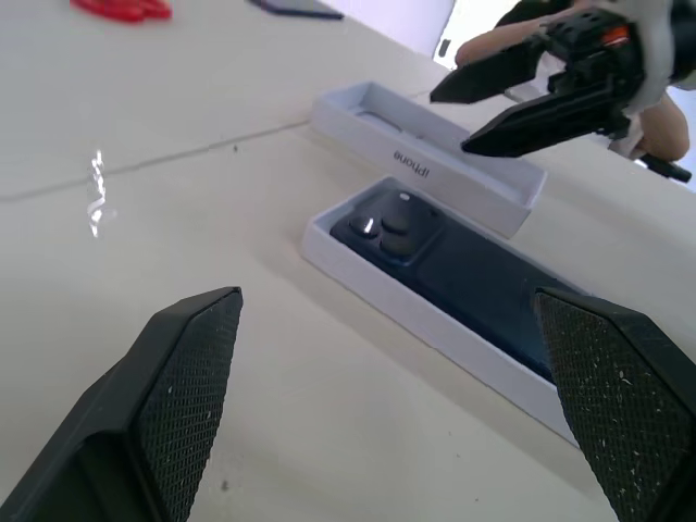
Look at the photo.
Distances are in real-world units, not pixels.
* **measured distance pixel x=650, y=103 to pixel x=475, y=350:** 16 centimetres
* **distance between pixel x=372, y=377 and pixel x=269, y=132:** 21 centimetres
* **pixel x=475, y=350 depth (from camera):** 18 centimetres
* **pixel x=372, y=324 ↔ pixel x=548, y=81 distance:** 19 centimetres
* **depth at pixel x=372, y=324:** 19 centimetres
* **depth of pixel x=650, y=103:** 22 centimetres
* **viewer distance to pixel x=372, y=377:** 17 centimetres
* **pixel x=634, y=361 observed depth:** 7 centimetres
